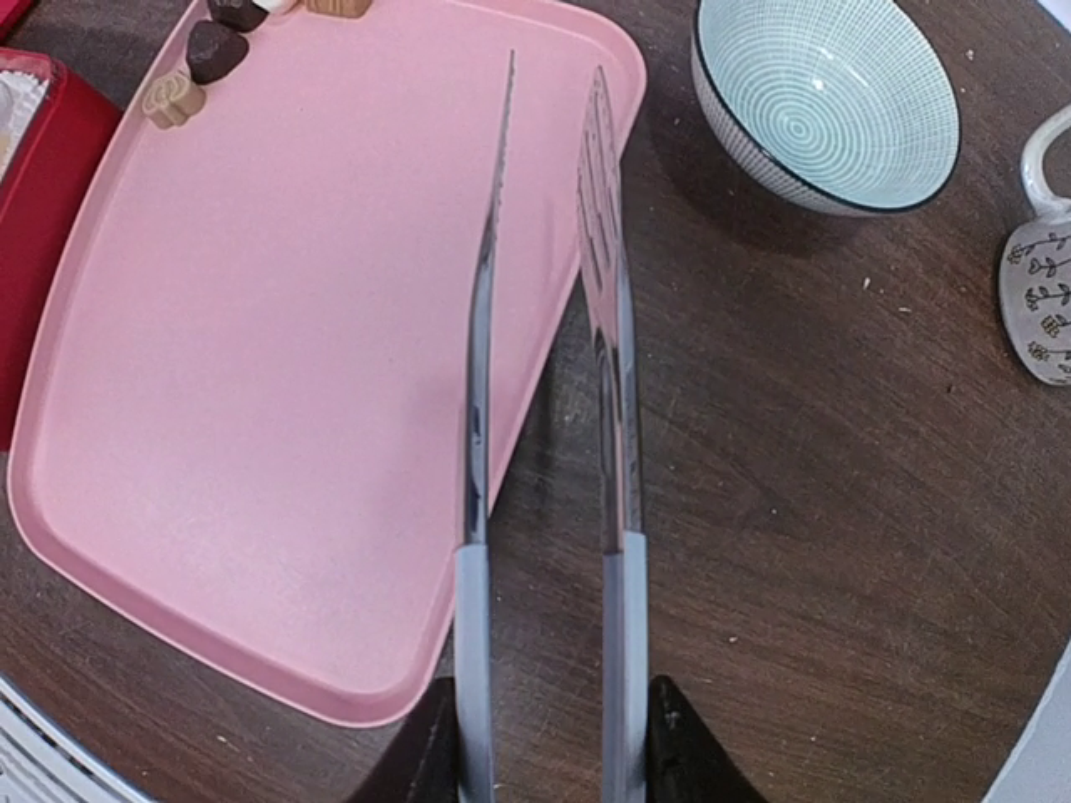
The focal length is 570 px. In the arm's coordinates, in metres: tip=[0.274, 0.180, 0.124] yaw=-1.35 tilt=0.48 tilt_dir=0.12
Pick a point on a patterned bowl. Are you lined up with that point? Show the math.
Patterned bowl: at (827, 96)
Where the gripper would land: (535, 564)
Offset right in the picture ≈ 0.127 m
Offset up in the picture ≈ 0.188 m
Picture right, in the arm's axes = (cos(yaw), sin(yaw)) = (cos(-1.35), sin(-1.35)) = (0.219, -0.976)
Picture up, in the arm's axes = (-sin(yaw), cos(yaw)) = (0.976, 0.219)
Move = offset right × picture right + offset up × picture up = 0.127 × (0.219, -0.976) + 0.188 × (0.976, 0.219) = (0.211, -0.083) m
Goal = tip + move = (0.274, 0.180) + (0.211, -0.083) = (0.485, 0.097) m
Length of the move = √(0.211² + (-0.083)²) = 0.227 m
Lined up (within 0.02 m)? 0.227 ≥ 0.02, so no
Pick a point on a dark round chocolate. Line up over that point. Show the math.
Dark round chocolate: at (218, 49)
Where the gripper would land: (535, 564)
Offset right in the picture ≈ -0.136 m
Offset up in the picture ≈ 0.215 m
Picture right, in the arm's axes = (cos(yaw), sin(yaw)) = (cos(-1.35), sin(-1.35)) = (0.219, -0.976)
Picture up, in the arm's axes = (-sin(yaw), cos(yaw)) = (0.976, 0.219)
Move = offset right × picture right + offset up × picture up = -0.136 × (0.219, -0.976) + 0.215 × (0.976, 0.219) = (0.180, 0.180) m
Goal = tip + move = (0.274, 0.180) + (0.180, 0.180) = (0.454, 0.360) m
Length of the move = √(0.180² + 0.180²) = 0.255 m
Lined up before moving (within 0.02 m)? 0.255 ≥ 0.02, so no
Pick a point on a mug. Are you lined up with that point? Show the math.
Mug: at (1031, 271)
Where the gripper would land: (535, 564)
Offset right in the picture ≈ 0.229 m
Offset up in the picture ≈ 0.115 m
Picture right, in the arm's axes = (cos(yaw), sin(yaw)) = (cos(-1.35), sin(-1.35)) = (0.219, -0.976)
Picture up, in the arm's axes = (-sin(yaw), cos(yaw)) = (0.976, 0.219)
Move = offset right × picture right + offset up × picture up = 0.229 × (0.219, -0.976) + 0.115 × (0.976, 0.219) = (0.162, -0.198) m
Goal = tip + move = (0.274, 0.180) + (0.162, -0.198) = (0.436, -0.018) m
Length of the move = √(0.162² + (-0.198)²) = 0.256 m
Lined up (within 0.02 m)? 0.256 ≥ 0.02, so no
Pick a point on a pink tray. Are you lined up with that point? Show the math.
Pink tray: at (236, 452)
Where the gripper would land: (535, 564)
Offset right in the picture ≈ -0.116 m
Offset up in the picture ≈ 0.042 m
Picture right, in the arm's axes = (cos(yaw), sin(yaw)) = (cos(-1.35), sin(-1.35)) = (0.219, -0.976)
Picture up, in the arm's axes = (-sin(yaw), cos(yaw)) = (0.976, 0.219)
Move = offset right × picture right + offset up × picture up = -0.116 × (0.219, -0.976) + 0.042 × (0.976, 0.219) = (0.016, 0.122) m
Goal = tip + move = (0.274, 0.180) + (0.016, 0.122) = (0.290, 0.302) m
Length of the move = √(0.016² + 0.122²) = 0.123 m
Lined up (within 0.02 m)? 0.123 ≥ 0.02, so no
